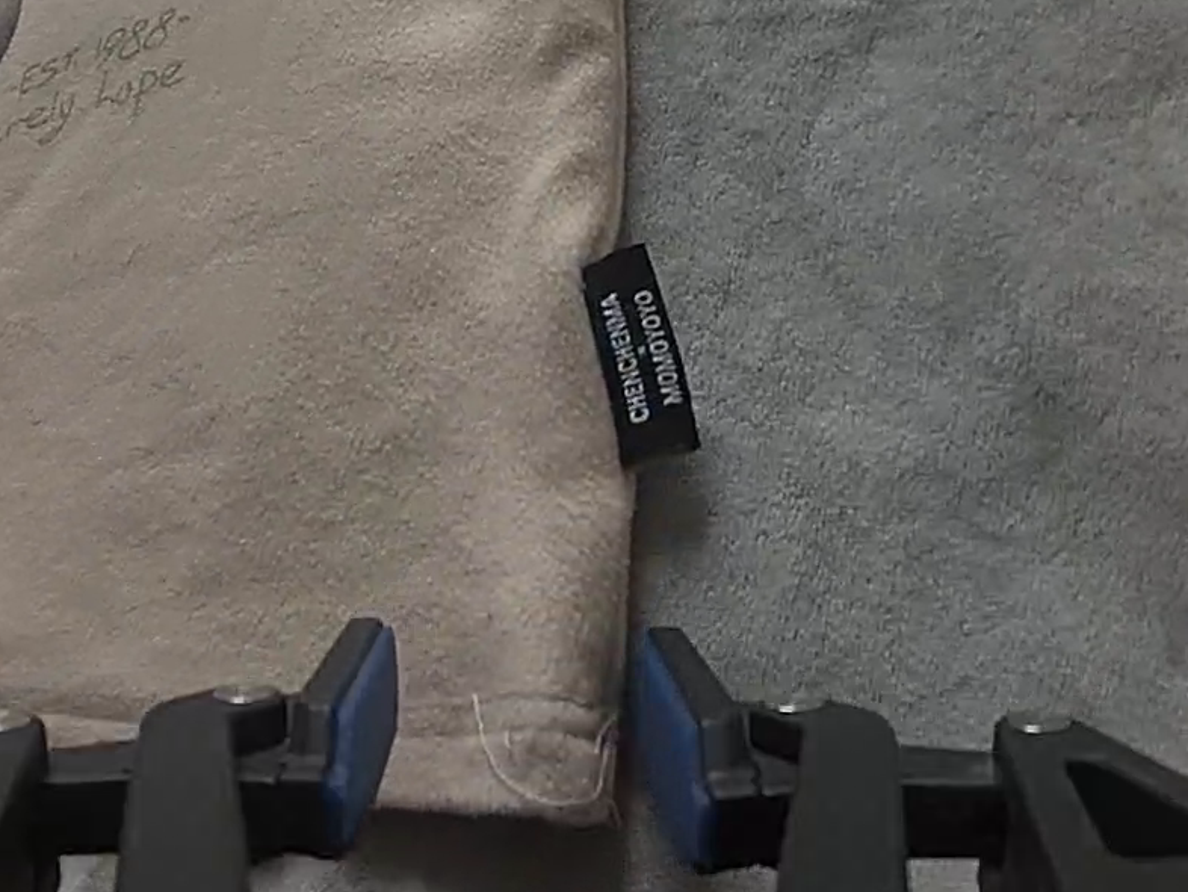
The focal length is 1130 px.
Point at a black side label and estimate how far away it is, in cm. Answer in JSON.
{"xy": [643, 357], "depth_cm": 17.6}
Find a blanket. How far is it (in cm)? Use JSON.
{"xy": [1184, 130], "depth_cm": 16.2}
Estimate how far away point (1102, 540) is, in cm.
14.8
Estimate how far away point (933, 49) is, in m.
0.19
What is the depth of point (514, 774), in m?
0.17
